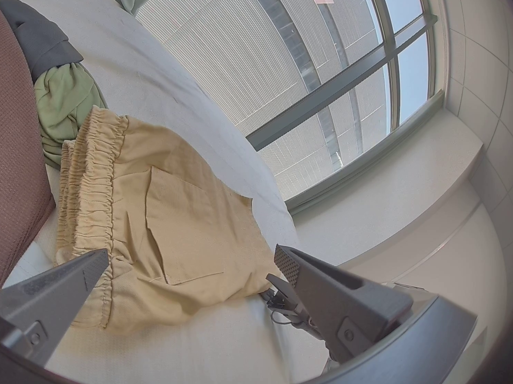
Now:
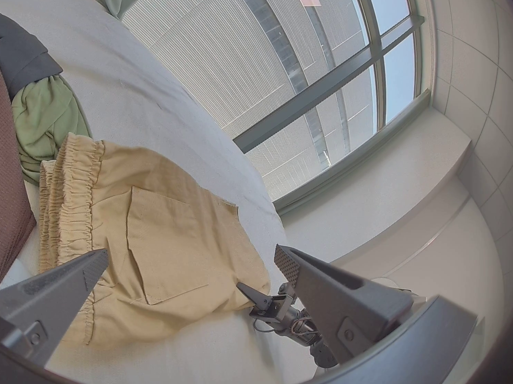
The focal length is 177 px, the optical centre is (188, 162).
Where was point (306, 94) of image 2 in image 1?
[318, 93]
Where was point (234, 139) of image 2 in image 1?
[246, 137]
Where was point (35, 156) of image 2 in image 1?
[57, 138]
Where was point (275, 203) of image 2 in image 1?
[287, 203]
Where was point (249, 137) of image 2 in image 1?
[261, 136]
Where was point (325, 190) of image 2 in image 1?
[336, 190]
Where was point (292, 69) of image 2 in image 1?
[305, 68]
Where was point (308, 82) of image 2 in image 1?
[321, 80]
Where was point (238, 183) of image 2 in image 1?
[251, 180]
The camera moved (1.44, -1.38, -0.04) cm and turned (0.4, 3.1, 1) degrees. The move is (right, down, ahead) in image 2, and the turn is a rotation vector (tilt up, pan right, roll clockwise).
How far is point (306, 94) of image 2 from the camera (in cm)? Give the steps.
Same point in image 1: (318, 93)
Lens distortion: too large to triangulate
Estimated depth: about 113.2 cm
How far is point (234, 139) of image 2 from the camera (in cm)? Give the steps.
Same point in image 1: (246, 137)
Lens distortion: small
Without the rotation = (246, 137) rotated by (-0.4, -3.1, -1) degrees = (235, 138)
Shift in x = 235 - 234 = 1 px, too small to triangulate
Estimated depth: about 137.9 cm
